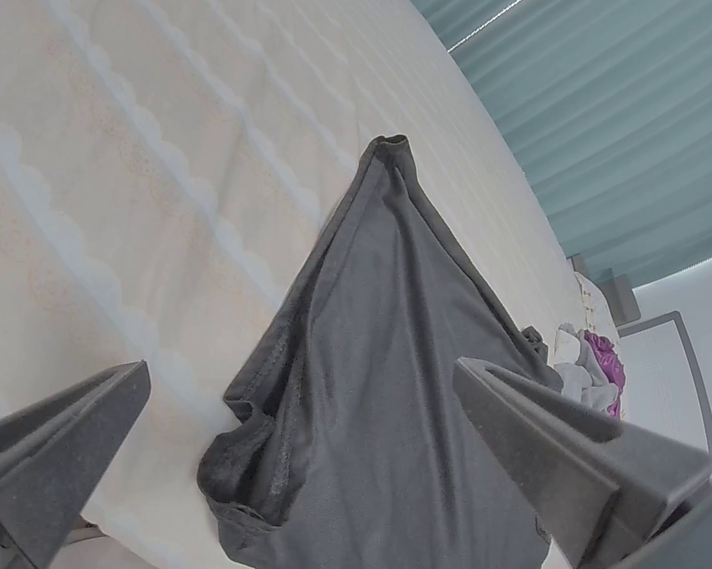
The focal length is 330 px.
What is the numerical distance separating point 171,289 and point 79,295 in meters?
0.05

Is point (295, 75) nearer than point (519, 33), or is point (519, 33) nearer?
point (295, 75)

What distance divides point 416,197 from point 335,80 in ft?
0.54

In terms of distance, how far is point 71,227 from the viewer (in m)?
0.12

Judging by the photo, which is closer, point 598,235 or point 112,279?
point 112,279

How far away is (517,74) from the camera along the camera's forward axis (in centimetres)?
127.1

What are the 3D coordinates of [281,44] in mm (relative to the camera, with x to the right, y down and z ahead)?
(-72, -246, 278)

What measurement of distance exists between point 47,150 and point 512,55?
1.71 m

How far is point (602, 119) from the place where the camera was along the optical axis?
1.26 m

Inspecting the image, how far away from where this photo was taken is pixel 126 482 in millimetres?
125

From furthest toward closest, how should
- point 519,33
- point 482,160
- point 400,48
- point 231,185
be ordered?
point 519,33
point 482,160
point 400,48
point 231,185

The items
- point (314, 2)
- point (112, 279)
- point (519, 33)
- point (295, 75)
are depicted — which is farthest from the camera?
point (519, 33)

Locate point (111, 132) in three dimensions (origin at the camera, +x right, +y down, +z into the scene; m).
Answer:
(-0.133, -0.078, 0.137)

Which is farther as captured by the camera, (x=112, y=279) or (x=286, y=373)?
(x=286, y=373)

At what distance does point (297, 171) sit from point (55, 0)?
22.0 centimetres

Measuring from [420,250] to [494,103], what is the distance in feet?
4.82

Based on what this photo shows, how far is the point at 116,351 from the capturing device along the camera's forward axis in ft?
0.42

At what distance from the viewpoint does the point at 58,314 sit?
0.11 m

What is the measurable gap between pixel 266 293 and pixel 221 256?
0.118ft

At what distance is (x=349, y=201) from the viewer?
10.77 inches

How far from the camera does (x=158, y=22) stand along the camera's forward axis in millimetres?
168

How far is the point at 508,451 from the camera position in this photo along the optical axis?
0.08 metres

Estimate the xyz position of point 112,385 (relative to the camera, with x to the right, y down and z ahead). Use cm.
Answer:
(-6.2, 3.0, 7.4)
